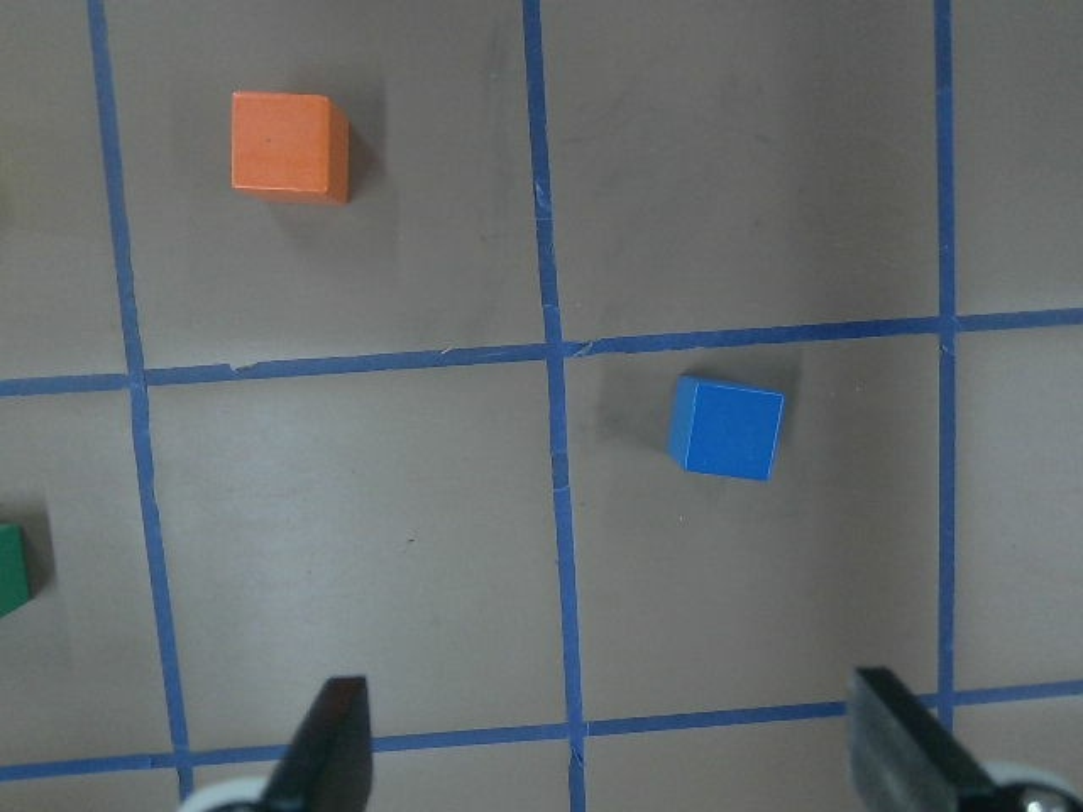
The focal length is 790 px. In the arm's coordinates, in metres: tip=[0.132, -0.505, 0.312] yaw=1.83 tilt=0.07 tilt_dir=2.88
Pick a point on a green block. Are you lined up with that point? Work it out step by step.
Green block: pixel (12, 562)
Spot straight below the gripper: (549, 476)
Offset right in the image ≈ -0.313 m
Offset up in the image ≈ -0.040 m
Image right, in the arm's axes = (cos(yaw), sin(yaw)) = (cos(1.83), sin(1.83)) = (-0.256, 0.967)
Image up, in the arm's axes = (-sin(yaw), cos(yaw)) = (-0.967, -0.256)
Move = offset right × image right + offset up × image up = -0.313 × (-0.256, 0.967) + (-0.040) × (-0.967, -0.256) = (0.119, -0.292) m
Target = tip + move = (0.132, -0.505) + (0.119, -0.292) = (0.251, -0.797) m
Length of the move = √(0.119² + (-0.292)²) = 0.315 m
Lined up (within 0.02 m)? 0.315 ≥ 0.02, so no
